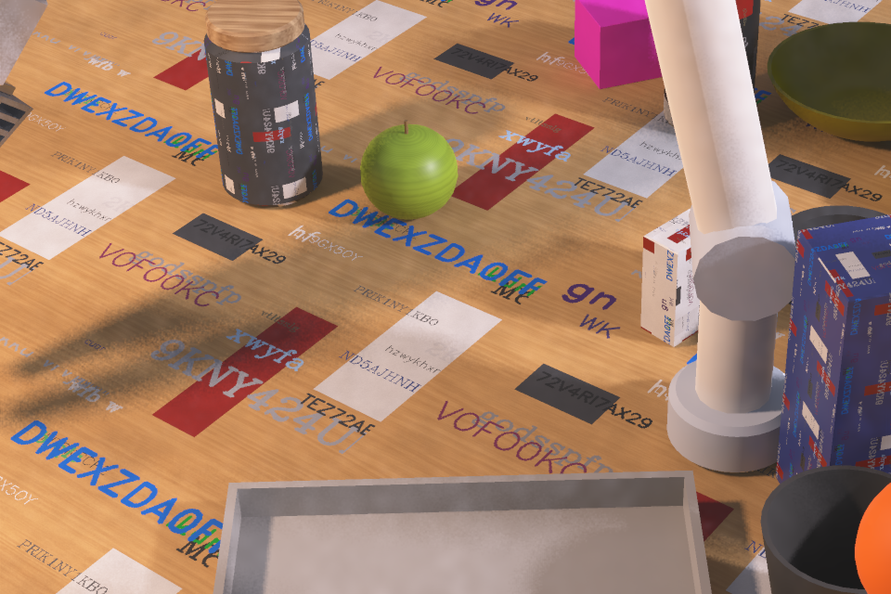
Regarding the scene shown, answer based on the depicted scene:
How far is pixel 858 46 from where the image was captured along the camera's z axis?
1.414 metres

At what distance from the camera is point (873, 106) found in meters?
1.381

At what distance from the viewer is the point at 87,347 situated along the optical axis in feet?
3.904

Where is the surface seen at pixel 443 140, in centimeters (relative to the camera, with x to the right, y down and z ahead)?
(-0.2, -10.8, 127.3)

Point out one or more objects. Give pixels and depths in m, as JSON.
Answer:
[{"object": "cube", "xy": [614, 42], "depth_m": 1.403}]

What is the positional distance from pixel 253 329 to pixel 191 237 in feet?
0.393

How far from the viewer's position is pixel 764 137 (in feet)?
4.461

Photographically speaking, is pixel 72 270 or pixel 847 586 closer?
pixel 847 586

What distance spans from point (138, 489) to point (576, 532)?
0.257 meters

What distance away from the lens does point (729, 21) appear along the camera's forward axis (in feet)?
3.020

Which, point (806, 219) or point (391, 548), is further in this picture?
point (806, 219)

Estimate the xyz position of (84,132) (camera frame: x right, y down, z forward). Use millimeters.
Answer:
(-273, -125, 1404)

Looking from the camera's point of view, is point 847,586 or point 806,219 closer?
point 847,586

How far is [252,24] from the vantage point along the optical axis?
4.055 ft

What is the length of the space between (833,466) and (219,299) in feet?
1.479

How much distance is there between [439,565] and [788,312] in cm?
31.6

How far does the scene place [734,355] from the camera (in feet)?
3.395

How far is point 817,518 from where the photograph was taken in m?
0.966
